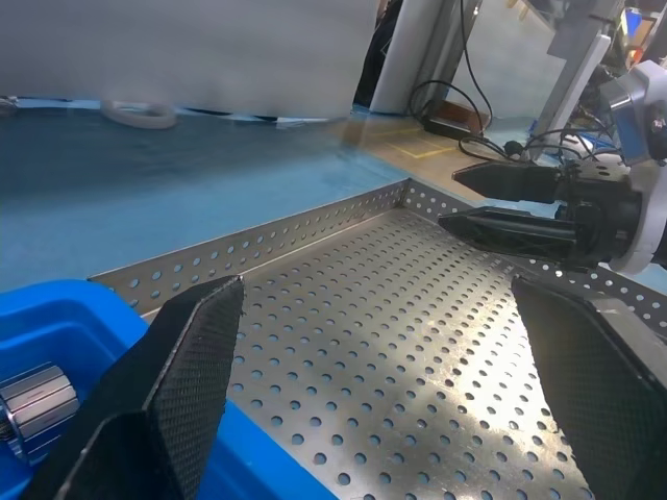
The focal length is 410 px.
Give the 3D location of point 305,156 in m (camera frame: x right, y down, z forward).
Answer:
(-0.041, -0.147, 0.619)

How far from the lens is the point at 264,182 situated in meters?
0.493

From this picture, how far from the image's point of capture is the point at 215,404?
0.082 meters

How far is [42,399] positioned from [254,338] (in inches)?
4.87

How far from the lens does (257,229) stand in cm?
32.1

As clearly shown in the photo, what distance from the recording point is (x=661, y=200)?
0.212 meters

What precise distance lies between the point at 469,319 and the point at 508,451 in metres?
0.131

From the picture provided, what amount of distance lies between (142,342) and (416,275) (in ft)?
1.105

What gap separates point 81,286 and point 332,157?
0.506 m

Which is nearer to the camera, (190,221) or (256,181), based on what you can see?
(190,221)

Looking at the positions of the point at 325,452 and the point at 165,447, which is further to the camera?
the point at 325,452

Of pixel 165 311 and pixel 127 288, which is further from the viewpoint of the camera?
pixel 127 288

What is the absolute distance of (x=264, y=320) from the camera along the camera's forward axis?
27.9 cm

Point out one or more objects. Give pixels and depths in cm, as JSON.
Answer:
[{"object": "roller", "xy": [36, 411], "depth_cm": 15.2}]

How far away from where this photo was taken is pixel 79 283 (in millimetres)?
186

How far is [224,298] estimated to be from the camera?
0.308ft

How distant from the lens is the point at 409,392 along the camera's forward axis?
0.845 feet

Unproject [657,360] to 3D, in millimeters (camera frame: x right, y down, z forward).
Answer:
(52, 17, 64)
